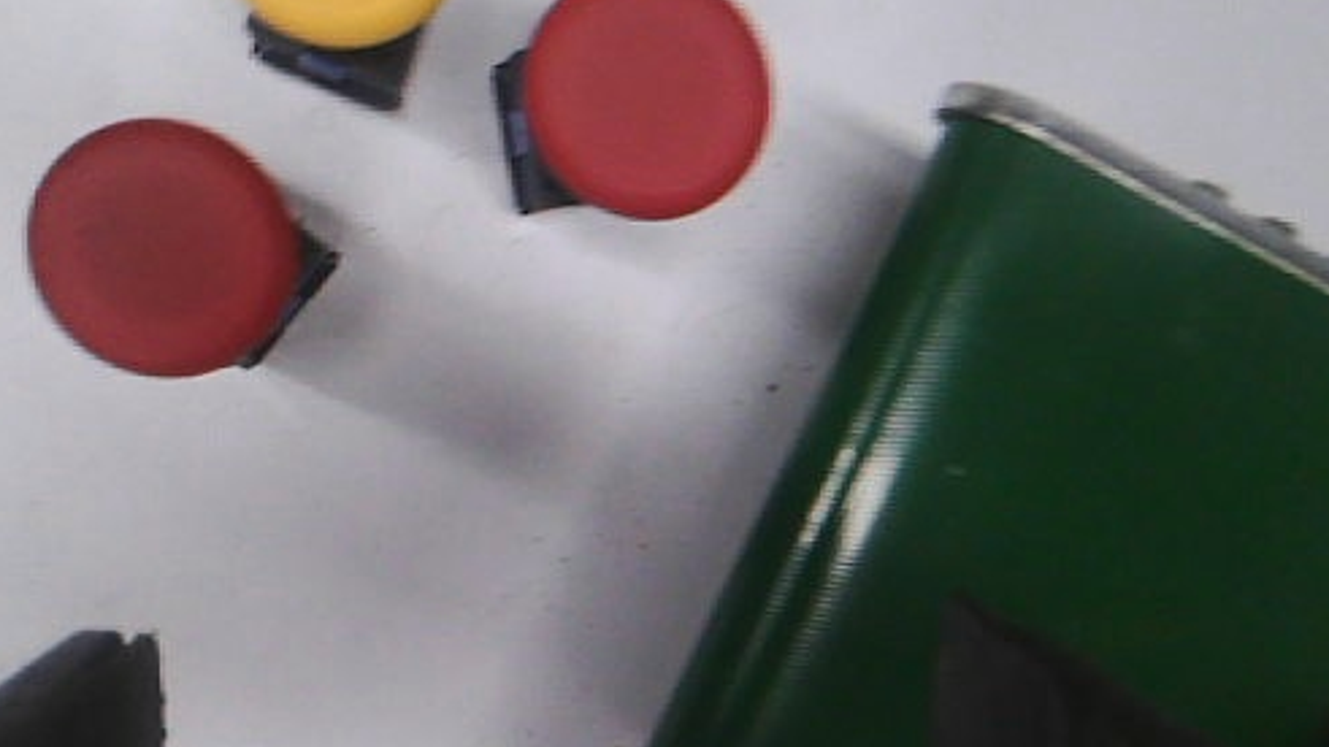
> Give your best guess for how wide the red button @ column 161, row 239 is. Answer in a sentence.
That'd be about 0.039 m.
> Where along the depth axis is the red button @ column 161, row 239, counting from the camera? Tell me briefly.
Maybe 0.195 m.
